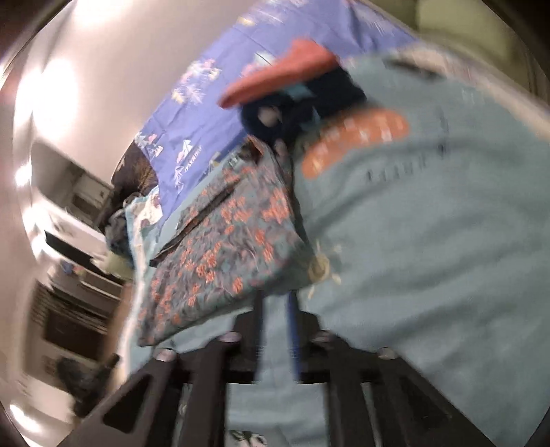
- How far does the surface at (169, 155) sit from the surface at (419, 254) (mm)?
- 1269 mm
- In this image, is the surface at (396, 162) over 100 mm away from the camera? (Y/N)
- Y
- Relative to the surface at (419, 254), how far back does the surface at (301, 96) sit (mm)?
- 119 mm
- Is the surface at (308, 204) or is the surface at (169, 155) the farther one from the camera?
- the surface at (169, 155)
- camera to the surface at (248, 350) distance pls
(Unit: mm)
- 73 mm
- How distant is the surface at (248, 350) from the surface at (178, 395) (mm)?
- 33 mm
